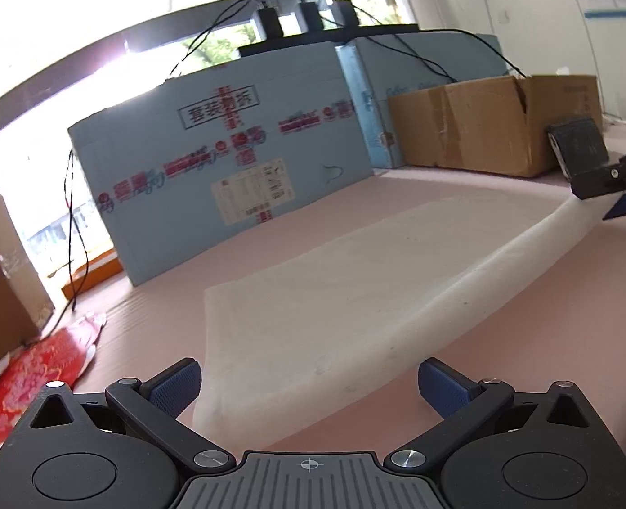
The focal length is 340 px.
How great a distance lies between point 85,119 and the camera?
0.39 meters

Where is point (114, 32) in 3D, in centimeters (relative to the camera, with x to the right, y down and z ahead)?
(-202.7, -235.0, 245.2)

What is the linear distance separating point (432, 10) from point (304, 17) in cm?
176.9

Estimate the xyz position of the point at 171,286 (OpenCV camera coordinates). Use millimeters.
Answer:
(-191, 41, 424)

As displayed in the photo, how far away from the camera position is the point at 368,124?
2.150 feet

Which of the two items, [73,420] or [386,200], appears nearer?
[73,420]

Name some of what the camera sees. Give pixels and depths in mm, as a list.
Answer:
- brown box (480, 125): 413 mm
- red cloth (35, 373): 295 mm
- blue box (220, 161): 504 mm
- pink table (534, 310): 176 mm
- white bag (355, 292): 263 mm

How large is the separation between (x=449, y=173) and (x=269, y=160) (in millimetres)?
297

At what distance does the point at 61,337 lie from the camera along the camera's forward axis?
37.5 cm

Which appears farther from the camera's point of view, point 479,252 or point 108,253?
point 108,253

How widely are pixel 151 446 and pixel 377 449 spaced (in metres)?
0.11

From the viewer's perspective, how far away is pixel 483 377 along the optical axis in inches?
5.77

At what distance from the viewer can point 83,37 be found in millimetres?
2198

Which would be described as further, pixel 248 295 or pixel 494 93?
pixel 494 93

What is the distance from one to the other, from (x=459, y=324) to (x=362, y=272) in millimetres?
122

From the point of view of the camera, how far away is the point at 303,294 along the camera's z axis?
0.28 metres

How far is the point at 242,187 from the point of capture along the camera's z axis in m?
0.53

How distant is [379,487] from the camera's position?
0.05 metres
